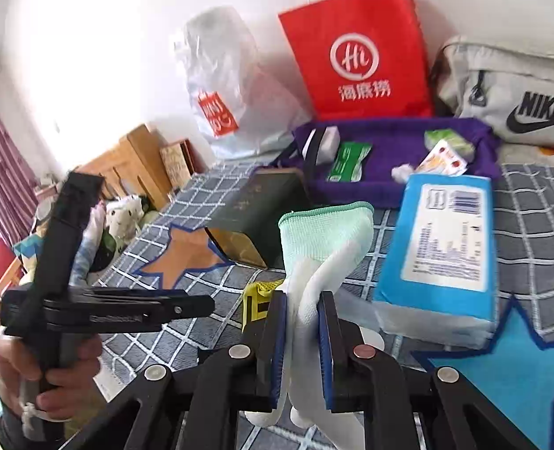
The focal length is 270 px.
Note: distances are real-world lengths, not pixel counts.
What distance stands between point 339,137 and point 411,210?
1.003 feet

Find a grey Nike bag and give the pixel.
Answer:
(531, 97)

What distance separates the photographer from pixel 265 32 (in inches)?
20.65

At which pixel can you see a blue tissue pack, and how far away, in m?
[447, 247], 0.177 m

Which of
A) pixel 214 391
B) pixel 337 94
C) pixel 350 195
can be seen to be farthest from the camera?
pixel 337 94

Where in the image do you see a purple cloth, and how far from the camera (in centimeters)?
(389, 148), 41.0 centimeters

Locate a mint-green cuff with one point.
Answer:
(323, 238)

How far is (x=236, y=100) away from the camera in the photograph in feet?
1.528

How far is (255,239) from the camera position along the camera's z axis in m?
0.290

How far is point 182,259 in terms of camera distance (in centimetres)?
39.5

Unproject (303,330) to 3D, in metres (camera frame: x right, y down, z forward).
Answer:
(0.011, 0.046, 0.111)

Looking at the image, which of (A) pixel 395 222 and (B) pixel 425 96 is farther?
(B) pixel 425 96

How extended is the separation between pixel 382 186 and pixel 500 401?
25.5 cm

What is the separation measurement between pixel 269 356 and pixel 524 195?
0.352 metres

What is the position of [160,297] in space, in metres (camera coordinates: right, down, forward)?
(-0.090, 0.055, 0.191)

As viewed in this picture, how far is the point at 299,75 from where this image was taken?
566mm

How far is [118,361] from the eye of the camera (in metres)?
0.278

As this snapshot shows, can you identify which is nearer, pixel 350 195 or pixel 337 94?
pixel 350 195

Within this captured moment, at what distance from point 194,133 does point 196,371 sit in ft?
3.017

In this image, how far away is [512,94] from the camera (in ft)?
0.865

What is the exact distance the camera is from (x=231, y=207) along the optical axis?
0.329 metres
